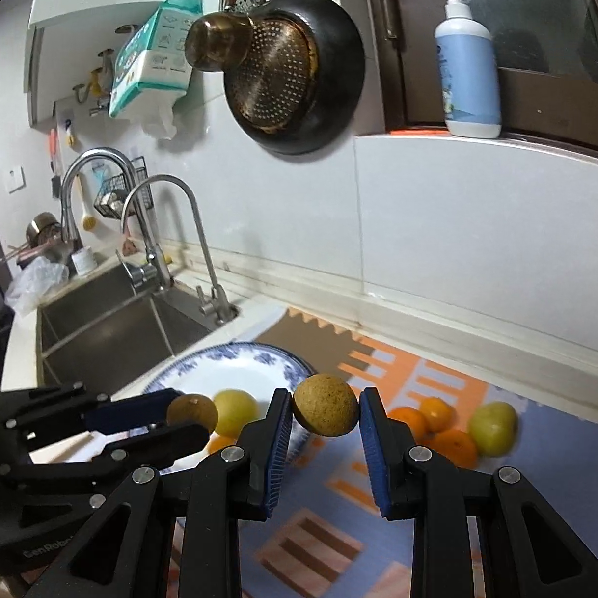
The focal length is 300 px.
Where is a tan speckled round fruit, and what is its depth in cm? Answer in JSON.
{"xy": [326, 405], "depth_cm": 11.0}
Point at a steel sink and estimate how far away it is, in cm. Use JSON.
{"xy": [124, 331], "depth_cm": 61.6}
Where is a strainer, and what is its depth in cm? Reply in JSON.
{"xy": [291, 76], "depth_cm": 24.8}
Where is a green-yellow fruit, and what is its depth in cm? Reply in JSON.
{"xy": [493, 427], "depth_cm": 20.8}
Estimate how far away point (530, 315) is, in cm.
26.8
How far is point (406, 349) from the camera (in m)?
0.36
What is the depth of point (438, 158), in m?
0.25
